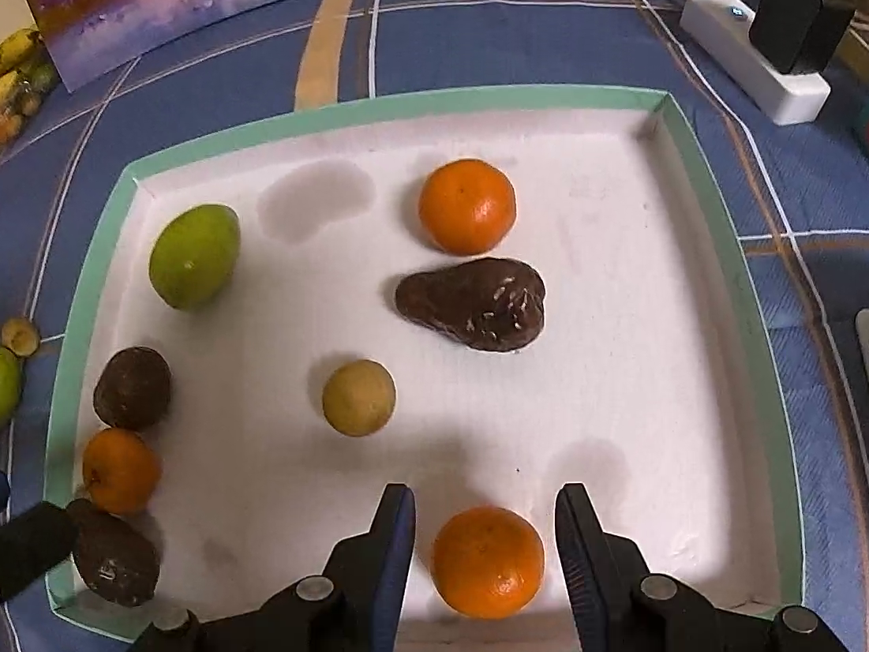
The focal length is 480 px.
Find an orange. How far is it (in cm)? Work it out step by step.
Location: (489, 556)
Edges: (432, 562), (544, 562)
Apparent size = 544 - 432 = 112 px
Actual size ≈ 3.4 cm
Distance = focal length · actual size / apparent size = 480 · 3.4 / 112 = 14.6 cm
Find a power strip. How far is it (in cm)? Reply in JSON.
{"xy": [717, 17], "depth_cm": 22.9}
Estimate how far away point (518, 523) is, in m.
0.141
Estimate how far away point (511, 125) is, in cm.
21.4
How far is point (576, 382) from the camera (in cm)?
17.9
